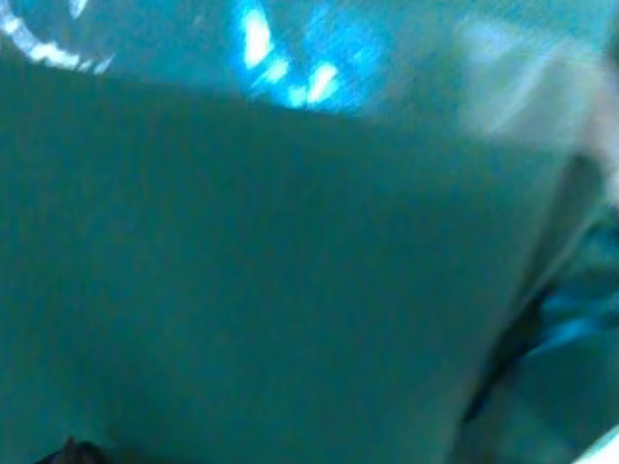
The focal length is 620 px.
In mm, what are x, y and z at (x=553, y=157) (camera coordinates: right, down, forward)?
(30, -9, 75)

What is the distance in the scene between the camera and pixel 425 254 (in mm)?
80

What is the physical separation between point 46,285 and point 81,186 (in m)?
0.016

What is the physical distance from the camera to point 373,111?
7.8cm

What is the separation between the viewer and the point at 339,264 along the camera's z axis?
0.083m

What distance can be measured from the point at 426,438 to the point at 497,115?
0.045 metres

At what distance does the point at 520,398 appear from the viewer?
0.294ft

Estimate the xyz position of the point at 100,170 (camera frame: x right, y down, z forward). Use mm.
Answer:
(-29, -8, 90)

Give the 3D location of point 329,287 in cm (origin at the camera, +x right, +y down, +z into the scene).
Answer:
(0.3, 0.8, 8.3)

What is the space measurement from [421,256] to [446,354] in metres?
0.014

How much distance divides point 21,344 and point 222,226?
3.9 cm

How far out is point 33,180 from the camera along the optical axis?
0.093 meters

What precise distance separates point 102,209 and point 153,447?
0.037 metres

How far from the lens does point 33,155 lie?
0.302ft

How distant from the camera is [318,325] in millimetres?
85

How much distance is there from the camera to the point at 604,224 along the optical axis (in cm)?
8.2

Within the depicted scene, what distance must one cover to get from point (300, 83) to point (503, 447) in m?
0.063

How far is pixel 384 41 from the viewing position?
7.6cm
